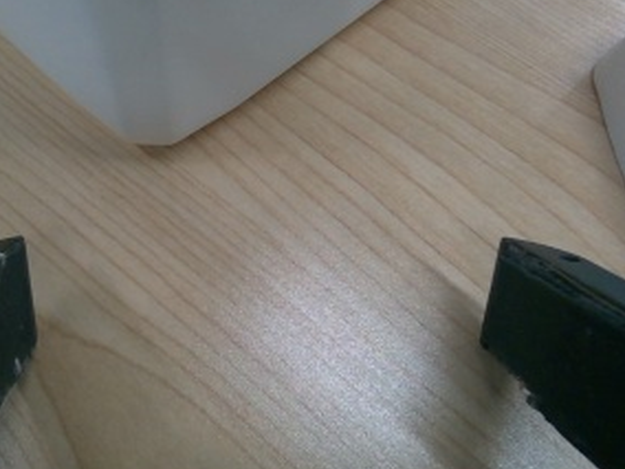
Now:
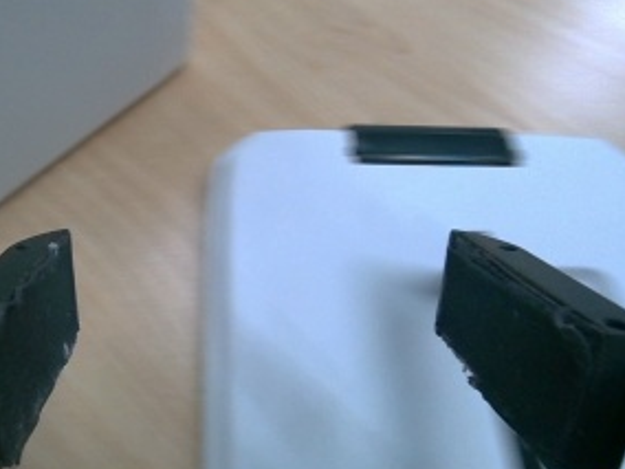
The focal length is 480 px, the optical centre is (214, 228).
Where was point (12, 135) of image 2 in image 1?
out of view
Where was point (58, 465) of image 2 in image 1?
out of view
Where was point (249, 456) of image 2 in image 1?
out of view
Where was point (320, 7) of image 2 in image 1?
out of view
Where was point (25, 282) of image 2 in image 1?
on the gripper
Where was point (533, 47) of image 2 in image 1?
out of view
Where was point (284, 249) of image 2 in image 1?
out of view
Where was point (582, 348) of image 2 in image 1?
on the gripper
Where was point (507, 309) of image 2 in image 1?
on the gripper
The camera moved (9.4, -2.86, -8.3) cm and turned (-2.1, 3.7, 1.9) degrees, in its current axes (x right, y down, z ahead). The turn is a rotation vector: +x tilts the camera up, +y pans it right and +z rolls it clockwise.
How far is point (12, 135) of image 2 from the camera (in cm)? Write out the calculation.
In image 1: out of view, so can't triangulate
Depth by eye ≈ 18.0 cm
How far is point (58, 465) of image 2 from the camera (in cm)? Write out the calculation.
In image 1: out of view, so can't triangulate
Depth by eye ≈ 16.6 cm
